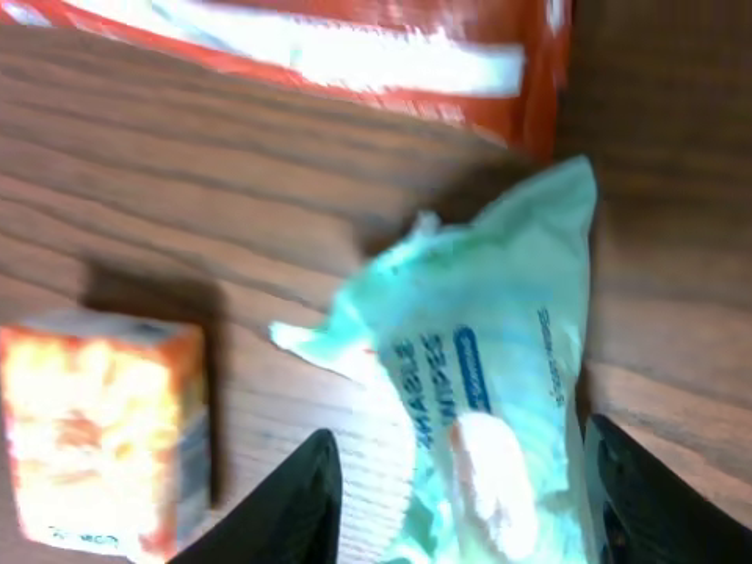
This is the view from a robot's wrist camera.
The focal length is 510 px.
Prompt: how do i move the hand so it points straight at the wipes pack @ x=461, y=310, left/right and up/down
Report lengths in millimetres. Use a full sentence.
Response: For a straight-on approach to the wipes pack, shift the end effector 3 millimetres right and 20 millimetres up.

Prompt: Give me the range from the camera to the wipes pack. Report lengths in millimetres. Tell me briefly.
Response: The depth of the wipes pack is 107 millimetres.

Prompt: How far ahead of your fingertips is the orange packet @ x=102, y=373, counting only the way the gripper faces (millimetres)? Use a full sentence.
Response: To be level with the orange packet @ x=102, y=373, the gripper must still advance 41 millimetres.

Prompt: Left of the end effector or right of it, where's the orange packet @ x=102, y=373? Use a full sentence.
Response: In the photo, the orange packet @ x=102, y=373 is found to the left of the gripper.

